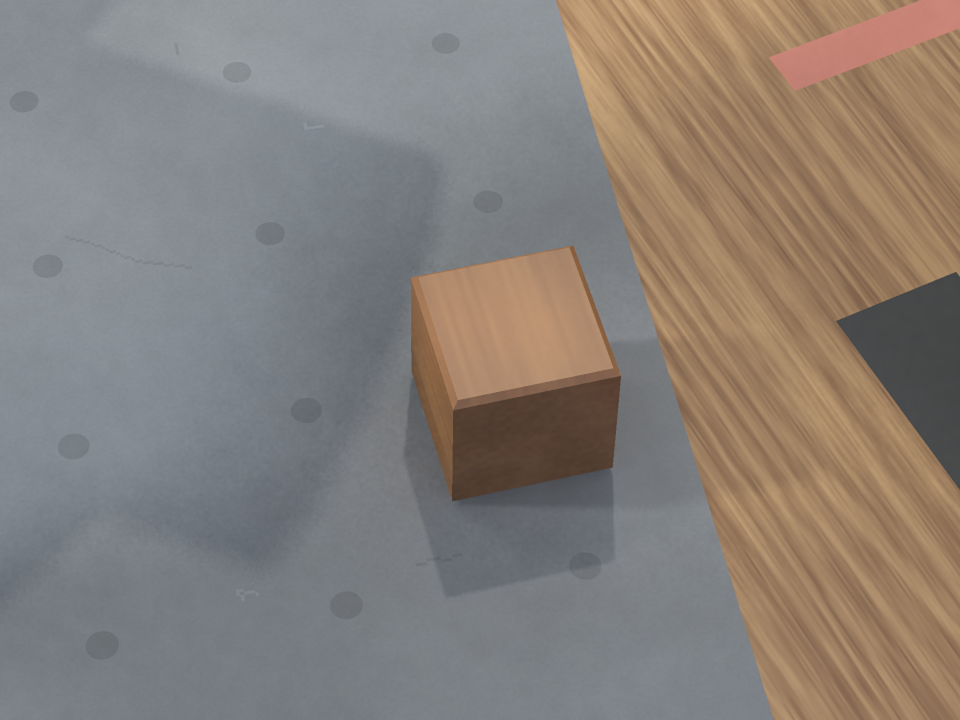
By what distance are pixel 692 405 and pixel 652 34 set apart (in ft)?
0.36

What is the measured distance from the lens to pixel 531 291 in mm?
579

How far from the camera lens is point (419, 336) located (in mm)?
586

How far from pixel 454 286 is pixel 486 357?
0.02 m

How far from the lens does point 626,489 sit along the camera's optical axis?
0.59 m

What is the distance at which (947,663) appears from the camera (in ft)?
1.86

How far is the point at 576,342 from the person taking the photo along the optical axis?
1.874 ft

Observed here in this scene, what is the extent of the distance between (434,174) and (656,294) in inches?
2.35

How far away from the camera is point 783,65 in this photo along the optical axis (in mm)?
665

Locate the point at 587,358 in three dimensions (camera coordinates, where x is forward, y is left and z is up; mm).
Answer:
(569, -22, 0)

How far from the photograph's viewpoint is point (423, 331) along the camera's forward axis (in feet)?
1.90

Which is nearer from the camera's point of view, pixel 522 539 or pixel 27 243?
pixel 522 539

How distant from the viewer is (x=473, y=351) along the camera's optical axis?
0.57 meters

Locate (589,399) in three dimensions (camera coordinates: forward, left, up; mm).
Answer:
(571, -22, -8)

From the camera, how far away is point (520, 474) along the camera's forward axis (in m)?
0.59

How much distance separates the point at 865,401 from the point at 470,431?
92 mm

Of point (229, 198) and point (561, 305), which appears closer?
point (561, 305)

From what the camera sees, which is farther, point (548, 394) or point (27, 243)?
point (27, 243)

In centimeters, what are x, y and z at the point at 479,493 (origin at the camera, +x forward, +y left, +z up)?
(58.8, 0.0, -2.8)

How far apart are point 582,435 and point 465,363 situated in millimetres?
31

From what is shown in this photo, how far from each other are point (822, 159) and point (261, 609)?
0.17 metres
